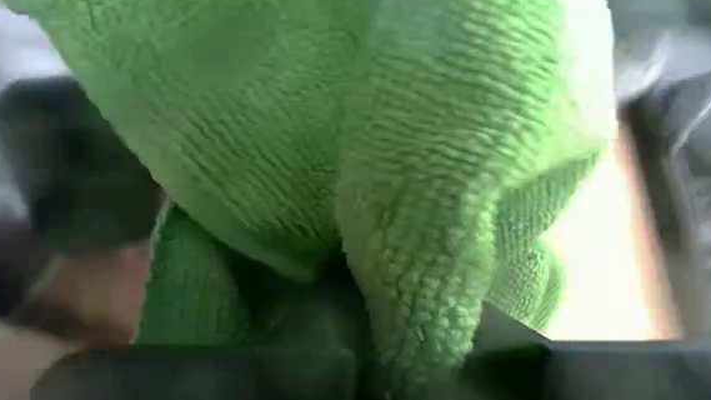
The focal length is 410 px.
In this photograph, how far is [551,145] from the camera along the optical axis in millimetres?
72

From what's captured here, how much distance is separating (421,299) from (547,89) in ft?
0.135

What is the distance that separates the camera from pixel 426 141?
0.066 m

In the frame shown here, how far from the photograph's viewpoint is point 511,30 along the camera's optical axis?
6.5 cm

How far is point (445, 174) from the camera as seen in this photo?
64 millimetres

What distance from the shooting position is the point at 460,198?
0.064m

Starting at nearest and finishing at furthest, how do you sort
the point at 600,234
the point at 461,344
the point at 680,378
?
the point at 680,378, the point at 461,344, the point at 600,234

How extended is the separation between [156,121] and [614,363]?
0.076m

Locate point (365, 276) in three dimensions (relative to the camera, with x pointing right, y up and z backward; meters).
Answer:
(0.002, -0.013, -0.068)

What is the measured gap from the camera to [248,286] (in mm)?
84

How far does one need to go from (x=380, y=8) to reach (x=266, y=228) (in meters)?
0.045

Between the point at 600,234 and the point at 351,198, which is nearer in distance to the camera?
the point at 351,198

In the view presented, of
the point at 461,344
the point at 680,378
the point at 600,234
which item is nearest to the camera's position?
the point at 680,378

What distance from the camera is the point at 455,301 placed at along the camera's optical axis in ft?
0.204

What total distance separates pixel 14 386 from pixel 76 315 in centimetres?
1.8

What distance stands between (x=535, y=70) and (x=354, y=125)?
31 mm

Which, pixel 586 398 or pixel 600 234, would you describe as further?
pixel 600 234

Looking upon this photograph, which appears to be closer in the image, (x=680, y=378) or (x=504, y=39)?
(x=680, y=378)

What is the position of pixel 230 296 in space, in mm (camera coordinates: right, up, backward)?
(-25, -20, -83)

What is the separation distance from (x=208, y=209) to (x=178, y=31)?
0.033m

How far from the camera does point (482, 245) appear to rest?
65 mm

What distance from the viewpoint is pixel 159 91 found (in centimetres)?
7.3

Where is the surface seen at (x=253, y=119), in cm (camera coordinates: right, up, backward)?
(-1.9, 1.5, -7.5)
